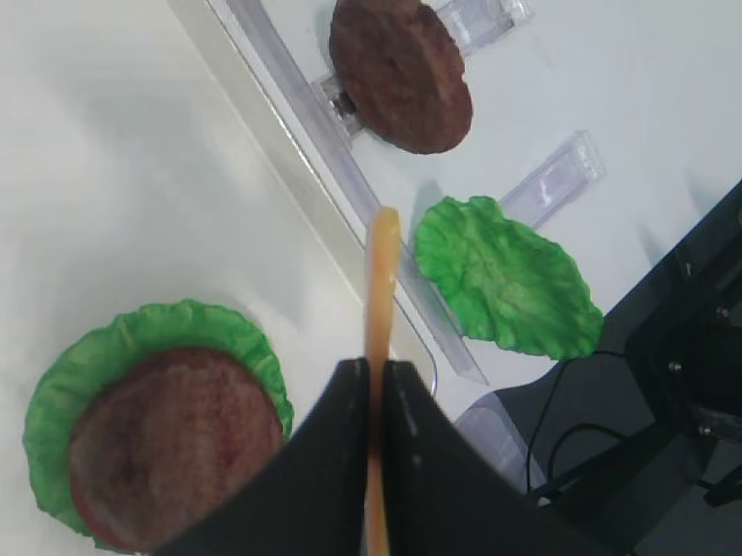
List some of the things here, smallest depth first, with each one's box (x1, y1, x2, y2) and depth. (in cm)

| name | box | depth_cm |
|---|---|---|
| brown meat patty | [68, 348, 282, 551] | 25.2 |
| green lettuce leaf | [23, 300, 293, 536] | 25.6 |
| brown meat patty | [329, 0, 473, 154] | 26.4 |
| green lettuce leaf | [415, 197, 603, 359] | 32.2 |
| clear plastic strip | [501, 131, 605, 228] | 40.8 |

